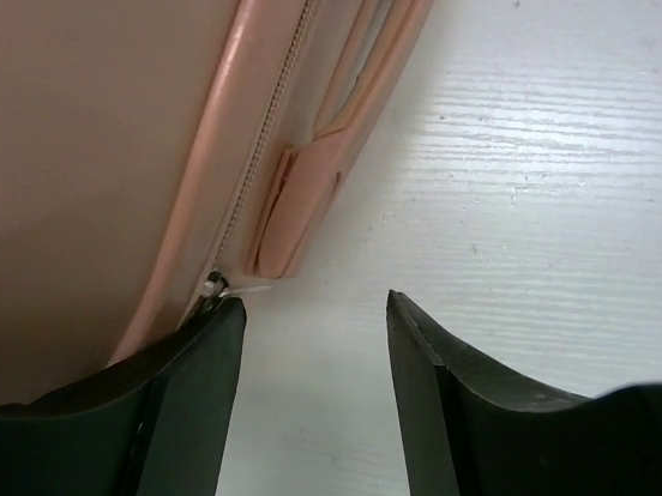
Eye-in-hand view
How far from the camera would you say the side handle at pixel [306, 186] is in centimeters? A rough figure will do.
Approximately 16 cm.
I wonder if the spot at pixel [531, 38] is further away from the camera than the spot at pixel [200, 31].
yes
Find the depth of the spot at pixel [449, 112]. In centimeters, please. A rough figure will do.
23 cm or so.
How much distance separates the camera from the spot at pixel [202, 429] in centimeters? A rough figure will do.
Depth: 10 cm.
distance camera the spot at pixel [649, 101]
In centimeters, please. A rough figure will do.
Maybe 21 cm.
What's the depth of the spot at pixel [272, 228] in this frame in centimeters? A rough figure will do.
Its depth is about 16 cm.
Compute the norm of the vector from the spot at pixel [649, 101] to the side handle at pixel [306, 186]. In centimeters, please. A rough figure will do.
It comes to 17 cm.
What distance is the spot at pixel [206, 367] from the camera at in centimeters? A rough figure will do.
Roughly 10 cm from the viewpoint.
